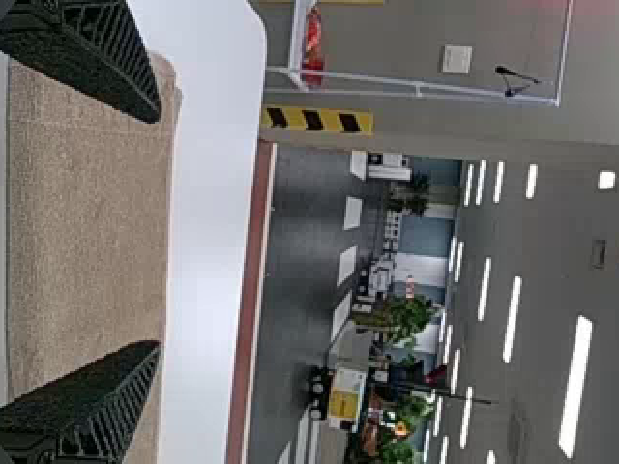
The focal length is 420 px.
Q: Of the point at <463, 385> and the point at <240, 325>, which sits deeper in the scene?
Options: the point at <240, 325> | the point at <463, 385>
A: the point at <463, 385>
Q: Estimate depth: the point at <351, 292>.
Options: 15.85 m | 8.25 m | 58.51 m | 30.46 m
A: 8.25 m
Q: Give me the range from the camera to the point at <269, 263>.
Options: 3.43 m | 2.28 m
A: 3.43 m
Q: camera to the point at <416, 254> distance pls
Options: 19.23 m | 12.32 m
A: 12.32 m
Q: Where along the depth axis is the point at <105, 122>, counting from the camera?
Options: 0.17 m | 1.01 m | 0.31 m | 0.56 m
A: 0.31 m
